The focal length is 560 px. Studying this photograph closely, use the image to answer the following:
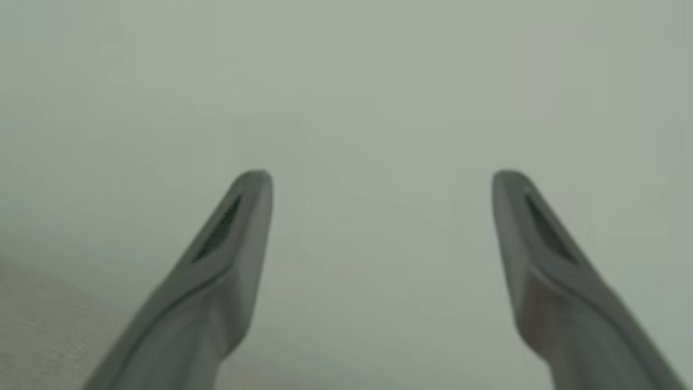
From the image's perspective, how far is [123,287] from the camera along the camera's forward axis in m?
0.697

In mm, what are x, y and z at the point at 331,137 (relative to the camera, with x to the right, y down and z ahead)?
(-16, -63, 595)

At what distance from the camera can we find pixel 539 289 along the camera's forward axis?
0.081 m

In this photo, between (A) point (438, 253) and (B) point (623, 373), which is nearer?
(B) point (623, 373)

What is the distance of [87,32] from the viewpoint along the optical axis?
641mm

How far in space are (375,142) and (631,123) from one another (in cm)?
25.4

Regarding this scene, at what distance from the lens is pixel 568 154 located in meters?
0.539

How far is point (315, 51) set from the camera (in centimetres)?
57.9

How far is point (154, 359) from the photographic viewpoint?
2.86 inches

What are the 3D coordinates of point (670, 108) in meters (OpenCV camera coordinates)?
(0.311, -0.083, 0.507)

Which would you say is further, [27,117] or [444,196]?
[27,117]

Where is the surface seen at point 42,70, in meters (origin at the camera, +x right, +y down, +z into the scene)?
(-0.364, -0.150, 0.667)

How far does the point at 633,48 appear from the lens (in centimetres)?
50.4

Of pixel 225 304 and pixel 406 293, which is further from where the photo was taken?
pixel 406 293

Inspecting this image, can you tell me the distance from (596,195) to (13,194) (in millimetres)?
693

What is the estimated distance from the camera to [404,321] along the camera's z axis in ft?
2.028

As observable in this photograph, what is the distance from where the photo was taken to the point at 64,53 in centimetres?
65.4

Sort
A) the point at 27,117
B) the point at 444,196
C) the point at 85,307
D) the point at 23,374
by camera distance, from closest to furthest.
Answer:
the point at 23,374
the point at 85,307
the point at 444,196
the point at 27,117

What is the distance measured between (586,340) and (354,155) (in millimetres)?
524

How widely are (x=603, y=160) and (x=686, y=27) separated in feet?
0.474

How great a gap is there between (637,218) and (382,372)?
0.321 m

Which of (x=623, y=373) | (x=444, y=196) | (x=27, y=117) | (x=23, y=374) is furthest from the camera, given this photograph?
(x=27, y=117)

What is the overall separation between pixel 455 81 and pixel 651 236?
249 mm
